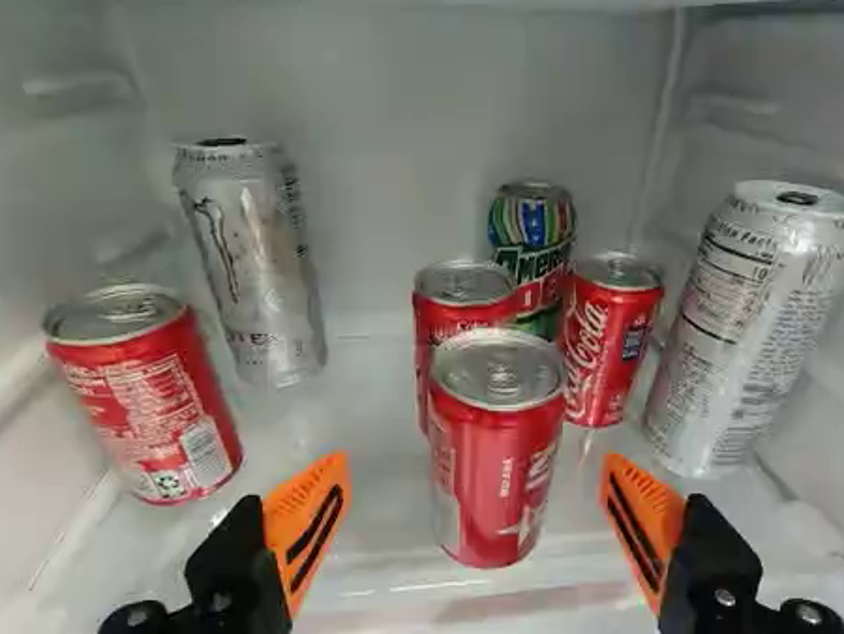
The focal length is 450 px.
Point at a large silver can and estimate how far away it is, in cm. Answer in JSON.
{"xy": [753, 334], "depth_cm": 20.7}
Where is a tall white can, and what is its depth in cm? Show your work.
Position in the image: (256, 271)
Opposite edges: (228, 140), (274, 387)
Apparent size = √((274 − 228)² + (387 − 140)²) = 251 px
Real size ≈ 15.2 cm
Depth = focal length × real size ÷ apparent size = 450 × 15.2 ÷ 251 = 27.3 cm
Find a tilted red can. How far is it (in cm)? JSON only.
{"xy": [150, 407], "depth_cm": 20.1}
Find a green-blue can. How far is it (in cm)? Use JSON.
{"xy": [533, 244], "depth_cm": 32.3}
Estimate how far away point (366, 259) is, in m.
0.371
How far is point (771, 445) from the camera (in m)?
0.271
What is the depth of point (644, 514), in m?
0.147
